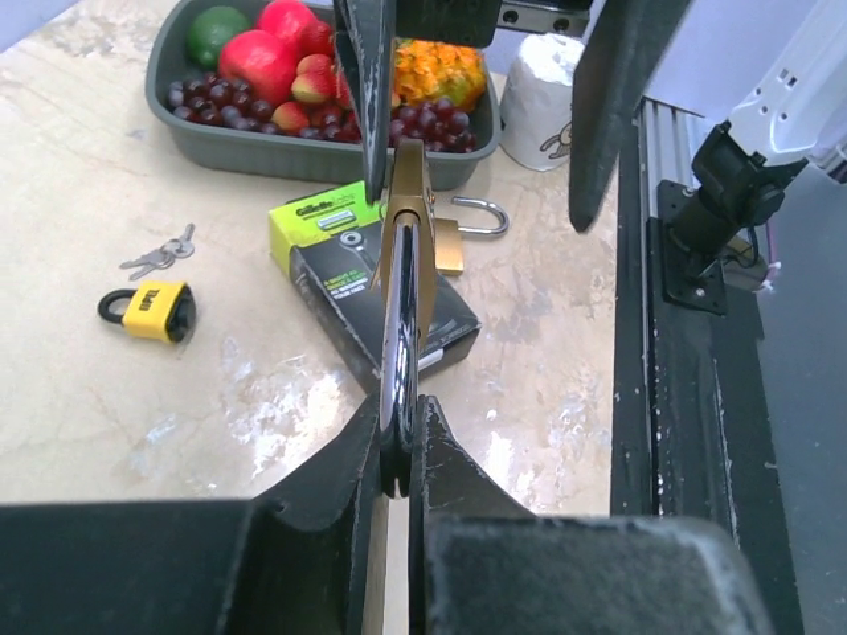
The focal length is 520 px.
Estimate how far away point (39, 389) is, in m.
0.367
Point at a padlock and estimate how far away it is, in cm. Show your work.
Position in the image: (160, 311)
Opposite edges: (146, 282), (146, 338)
Size in the image = 338 − 282 = 56 px
Actual size ≈ 4.5 cm
Depth = focal length × actual size ÷ size in the image = 520 × 4.5 ÷ 56 = 41.8 cm
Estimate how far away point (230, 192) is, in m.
0.507
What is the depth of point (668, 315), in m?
0.533
